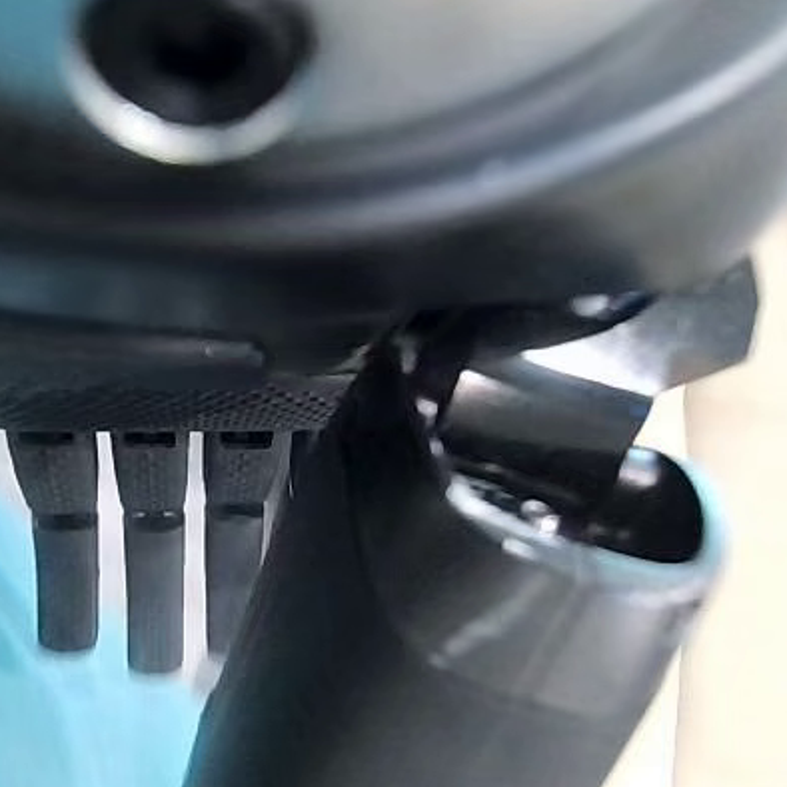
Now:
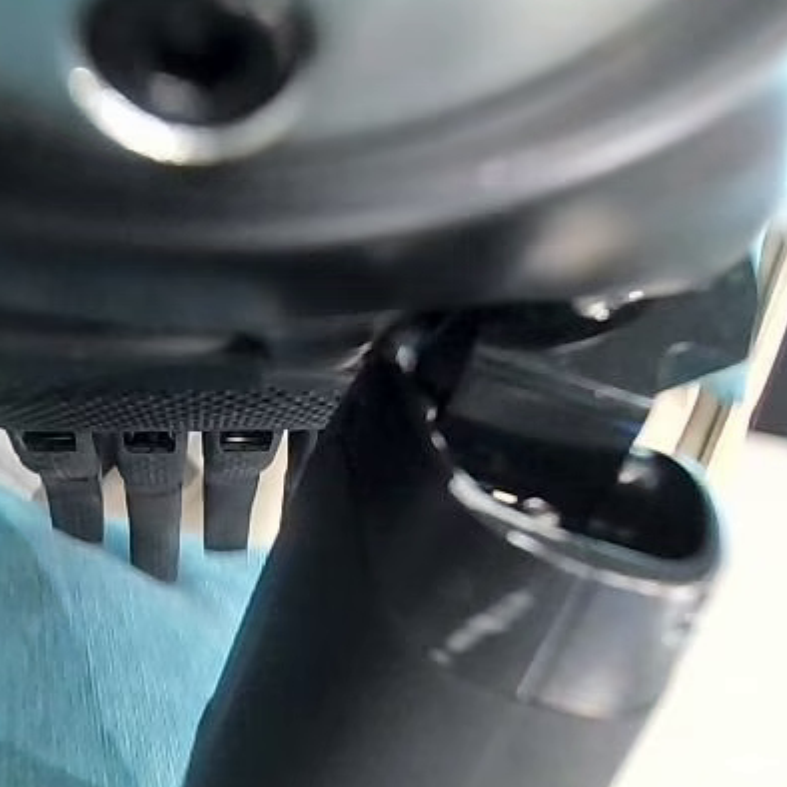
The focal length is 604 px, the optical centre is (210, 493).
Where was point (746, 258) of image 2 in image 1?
on the gripper
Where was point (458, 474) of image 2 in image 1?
on the gripper
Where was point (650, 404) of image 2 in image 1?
on the gripper
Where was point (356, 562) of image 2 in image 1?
on the gripper
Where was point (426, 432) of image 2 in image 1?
on the gripper
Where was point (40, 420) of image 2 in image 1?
on the gripper
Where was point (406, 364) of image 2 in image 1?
on the gripper
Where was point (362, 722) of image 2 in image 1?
on the gripper
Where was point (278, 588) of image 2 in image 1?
on the gripper
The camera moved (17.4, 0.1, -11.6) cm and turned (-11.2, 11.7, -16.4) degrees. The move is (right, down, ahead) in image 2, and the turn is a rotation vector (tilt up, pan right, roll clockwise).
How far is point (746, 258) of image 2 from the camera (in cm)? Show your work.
Same point in image 1: it moves with the camera, so can't triangulate
Estimated depth ~ 5.6 cm
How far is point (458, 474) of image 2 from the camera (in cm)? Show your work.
Same point in image 1: it moves with the camera, so can't triangulate
Estimated depth ~ 5.7 cm
